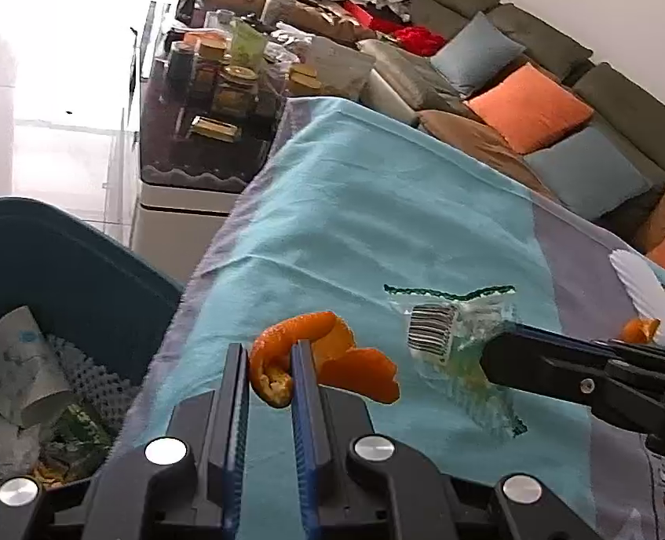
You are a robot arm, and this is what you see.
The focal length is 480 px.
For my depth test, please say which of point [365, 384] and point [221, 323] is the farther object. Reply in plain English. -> Point [221, 323] is the more distant one.
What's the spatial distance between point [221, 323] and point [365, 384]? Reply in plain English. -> Around 93 mm.
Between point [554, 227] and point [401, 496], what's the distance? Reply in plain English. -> Estimated: 446 mm.
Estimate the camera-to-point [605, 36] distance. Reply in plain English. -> 1802 mm or so.
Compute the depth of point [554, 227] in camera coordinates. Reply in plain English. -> Somewhere near 452 mm.
